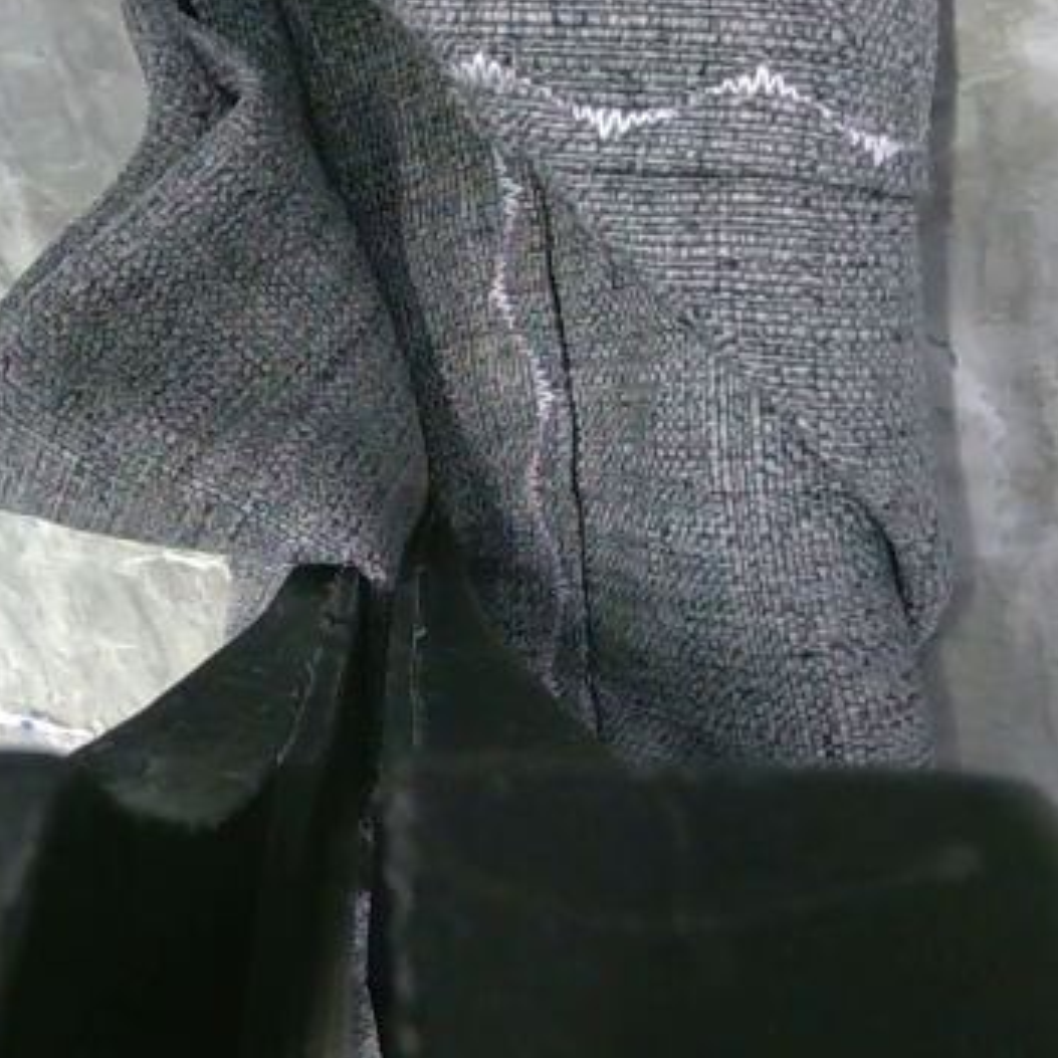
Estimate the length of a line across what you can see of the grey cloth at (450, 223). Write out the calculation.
Actual size ≈ 7.8 cm
Edges: (79, 223), (914, 223)
Size in pixels = 914 - 79 = 835 px
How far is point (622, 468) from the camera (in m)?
0.126
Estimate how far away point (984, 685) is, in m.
0.124
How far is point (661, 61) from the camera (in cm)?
9.8
